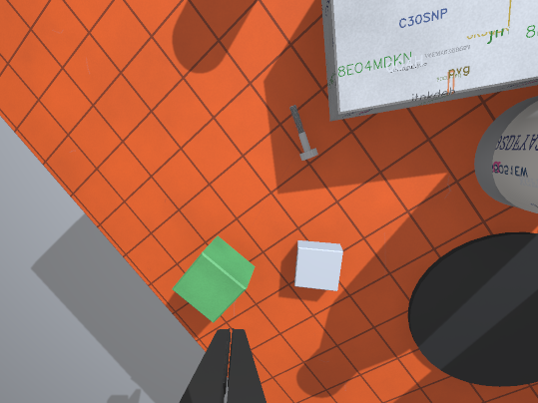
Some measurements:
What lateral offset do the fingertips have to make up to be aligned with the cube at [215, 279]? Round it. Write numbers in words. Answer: left one centimetre
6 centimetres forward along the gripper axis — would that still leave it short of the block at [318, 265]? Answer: nope
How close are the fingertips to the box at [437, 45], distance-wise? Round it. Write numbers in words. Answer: fifteen centimetres
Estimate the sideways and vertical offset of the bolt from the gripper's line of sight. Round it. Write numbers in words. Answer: right four centimetres, up nine centimetres
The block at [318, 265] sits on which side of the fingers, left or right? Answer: right
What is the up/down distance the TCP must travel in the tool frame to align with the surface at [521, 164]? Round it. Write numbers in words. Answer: up eight centimetres
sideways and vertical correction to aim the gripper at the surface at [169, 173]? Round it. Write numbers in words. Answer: left four centimetres, up seven centimetres
